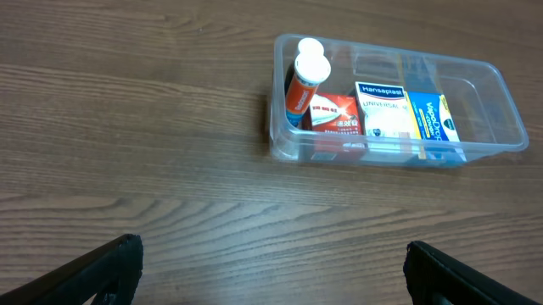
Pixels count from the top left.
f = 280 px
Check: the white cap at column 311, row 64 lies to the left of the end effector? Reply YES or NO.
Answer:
NO
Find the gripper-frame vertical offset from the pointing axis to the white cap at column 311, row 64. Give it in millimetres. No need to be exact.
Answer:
Move the gripper 34 mm up.
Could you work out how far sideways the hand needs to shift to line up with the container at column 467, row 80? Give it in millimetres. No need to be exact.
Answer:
Should be 282 mm right.
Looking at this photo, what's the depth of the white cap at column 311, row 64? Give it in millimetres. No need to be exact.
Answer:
Depth: 252 mm.
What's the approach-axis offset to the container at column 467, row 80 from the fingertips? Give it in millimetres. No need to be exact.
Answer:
332 mm more.
